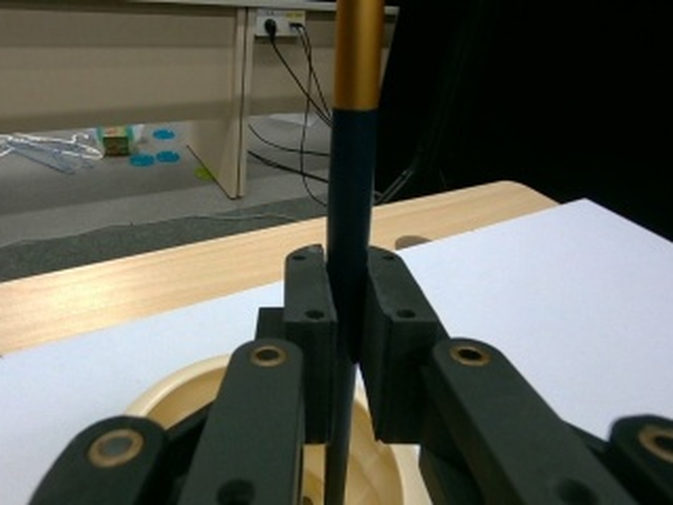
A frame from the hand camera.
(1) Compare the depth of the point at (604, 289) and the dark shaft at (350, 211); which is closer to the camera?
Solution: The dark shaft at (350, 211)
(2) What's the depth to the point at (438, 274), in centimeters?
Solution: 39.3 cm
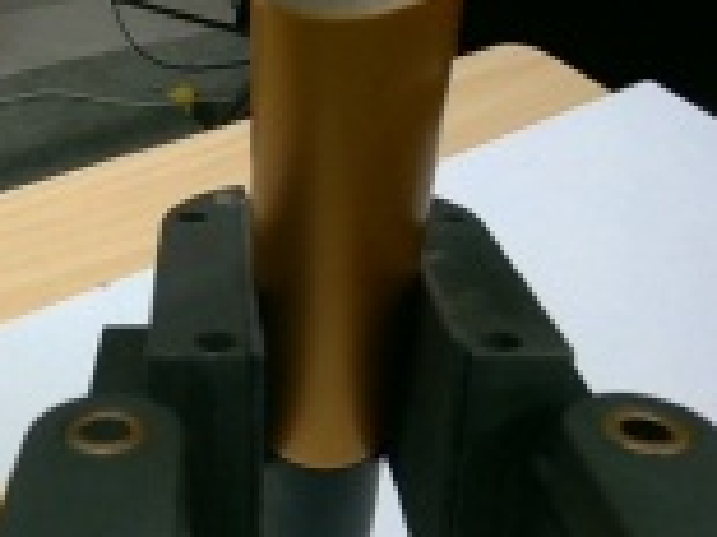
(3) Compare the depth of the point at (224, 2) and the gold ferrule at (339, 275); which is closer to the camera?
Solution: The gold ferrule at (339, 275)
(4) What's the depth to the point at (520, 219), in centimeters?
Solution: 51.2 cm
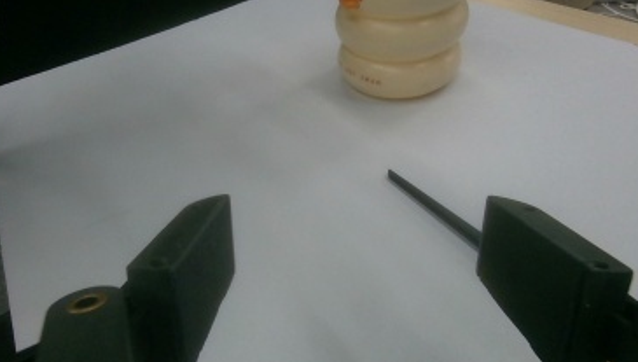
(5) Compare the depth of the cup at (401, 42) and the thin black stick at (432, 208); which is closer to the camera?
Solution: The thin black stick
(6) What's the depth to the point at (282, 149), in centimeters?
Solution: 28.3 cm
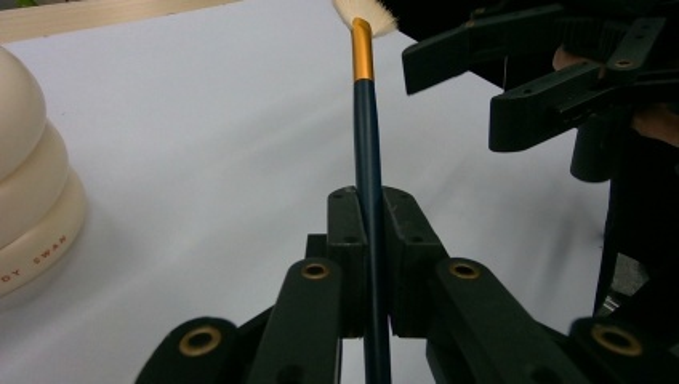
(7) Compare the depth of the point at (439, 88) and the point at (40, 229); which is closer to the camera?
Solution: The point at (40, 229)
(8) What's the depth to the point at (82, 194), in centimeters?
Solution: 20.0 cm
